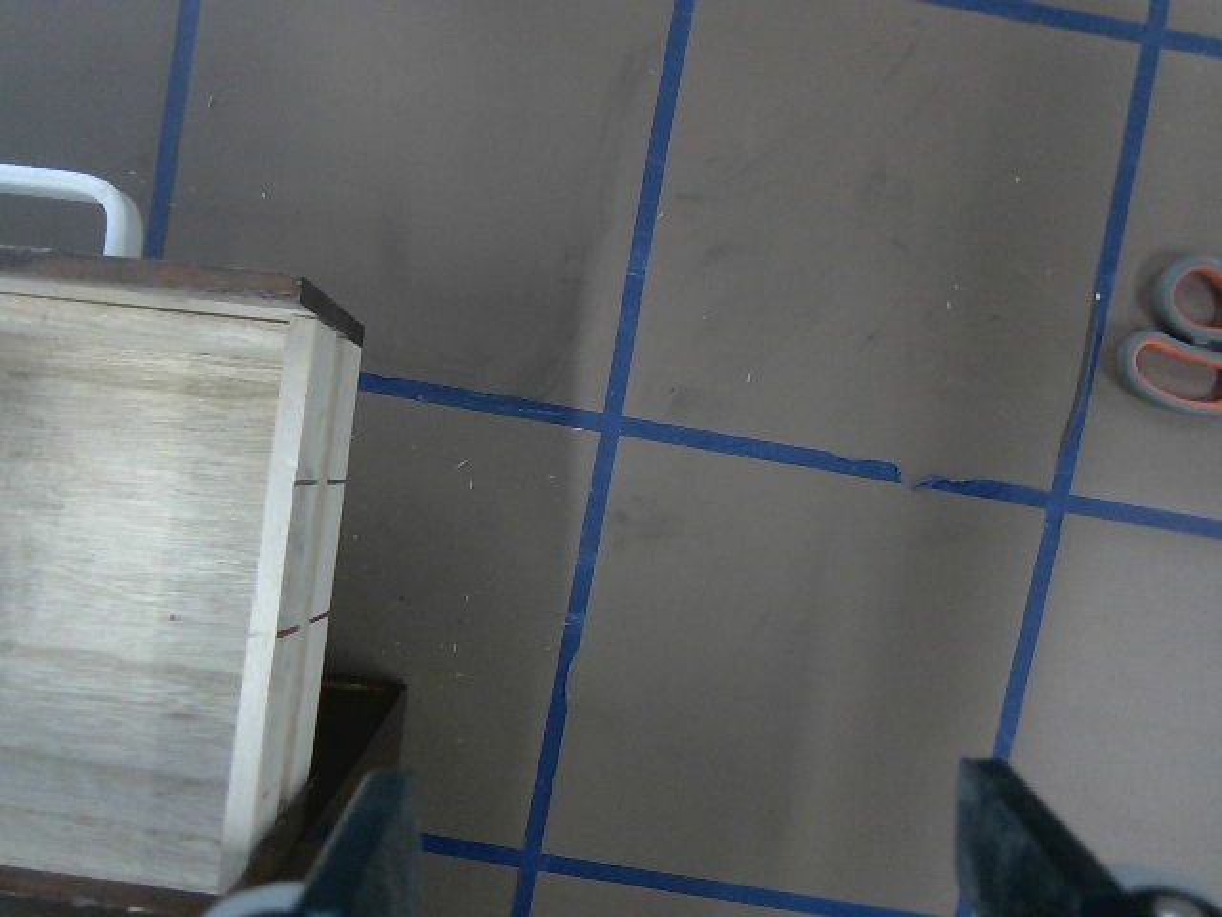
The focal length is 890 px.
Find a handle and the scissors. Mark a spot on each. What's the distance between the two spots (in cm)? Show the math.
Handle: at (20, 180), depth ≈ 31.1 cm
Scissors: at (1194, 342), depth ≈ 45.3 cm
Gap in the image plane ≈ 50.9 cm
Depth gap = 45.3 - 31.1 = 14.2 cm
Distance = √(gap in the image plane² + depth gap²) = √(50.9² + 14.2²) = 52.8 cm
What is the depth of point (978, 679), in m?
0.474
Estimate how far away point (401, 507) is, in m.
0.463
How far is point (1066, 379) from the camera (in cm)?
46.0
